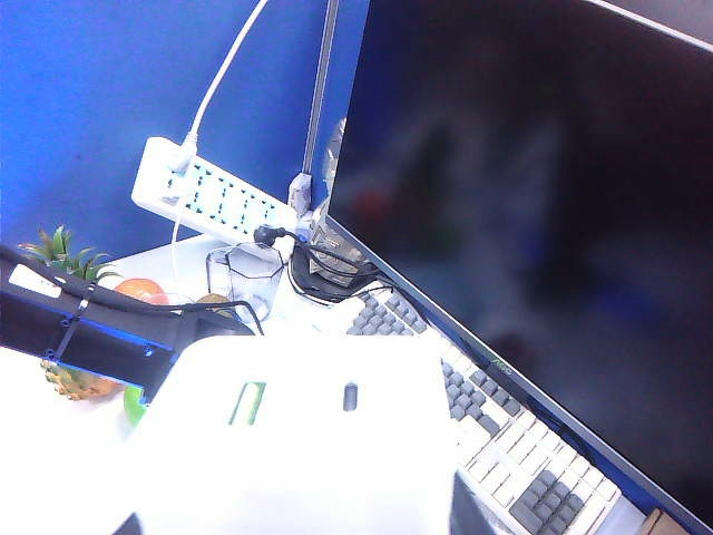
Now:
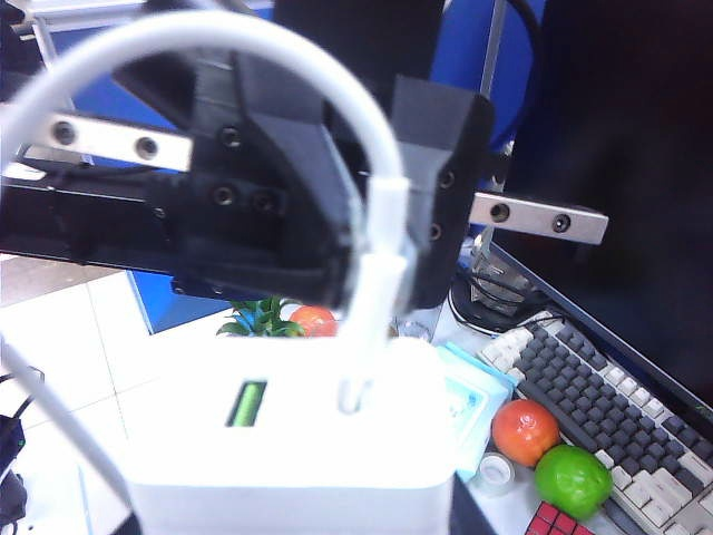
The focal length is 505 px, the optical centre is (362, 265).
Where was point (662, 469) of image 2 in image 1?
[468, 416]
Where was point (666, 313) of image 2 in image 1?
[471, 280]
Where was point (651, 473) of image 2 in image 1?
[459, 420]
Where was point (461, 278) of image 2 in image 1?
[300, 250]
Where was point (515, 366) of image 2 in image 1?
[348, 333]
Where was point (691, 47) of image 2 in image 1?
[493, 42]
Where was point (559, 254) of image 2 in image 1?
[386, 227]
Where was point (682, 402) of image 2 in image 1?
[486, 359]
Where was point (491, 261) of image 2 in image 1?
[328, 234]
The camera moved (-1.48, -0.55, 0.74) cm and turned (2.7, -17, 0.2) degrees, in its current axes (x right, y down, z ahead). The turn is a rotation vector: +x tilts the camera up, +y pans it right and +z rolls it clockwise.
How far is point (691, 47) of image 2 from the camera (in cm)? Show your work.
In image 1: (493, 42)
Lens distortion: small
Without the rotation = (493, 42) rotated by (-2.7, 17, -0.2) degrees = (666, 42)
Disparity in x = 666 - 691 = -25 px
Pixels from centre = 666 - 362 = 304 px
Depth = (focal length * move right - pixels from centre * move ahead) / disparity = (505 * (-1.48) - 304 * 0.74) / (-25) = (-747.4 - 224.96) / (-25) = -972.36 / (-25) = 38.9 cm
